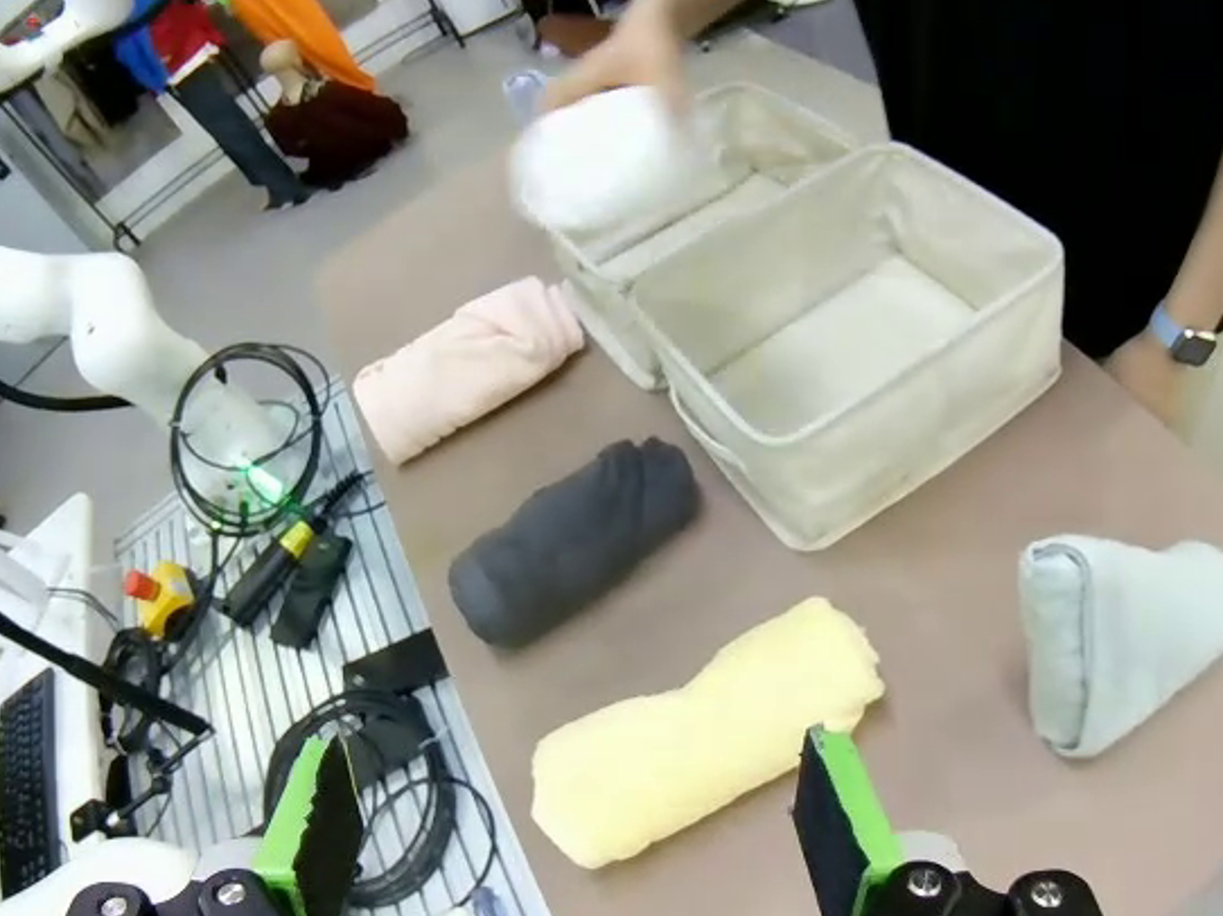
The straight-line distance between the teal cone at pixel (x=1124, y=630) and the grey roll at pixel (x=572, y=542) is 38.6 cm.
